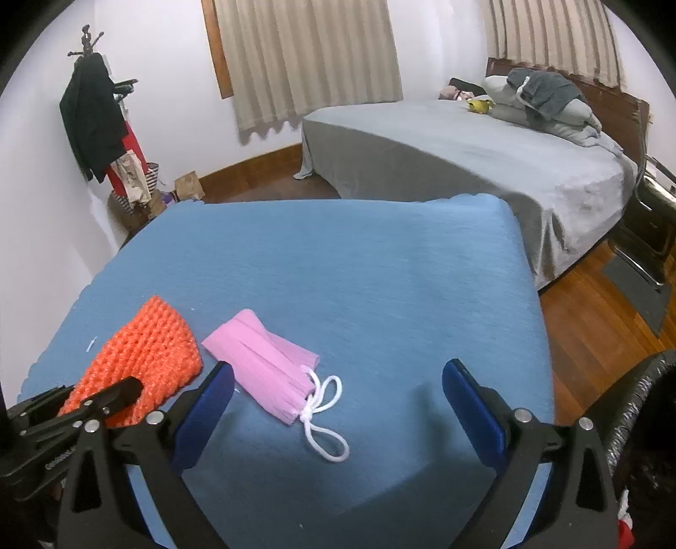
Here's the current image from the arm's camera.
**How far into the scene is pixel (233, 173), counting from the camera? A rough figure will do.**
The depth is 202 cm.

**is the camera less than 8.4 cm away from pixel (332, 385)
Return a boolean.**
False

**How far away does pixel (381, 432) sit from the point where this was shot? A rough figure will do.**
That's 12 cm.

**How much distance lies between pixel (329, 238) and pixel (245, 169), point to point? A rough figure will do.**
Just about 222 cm.

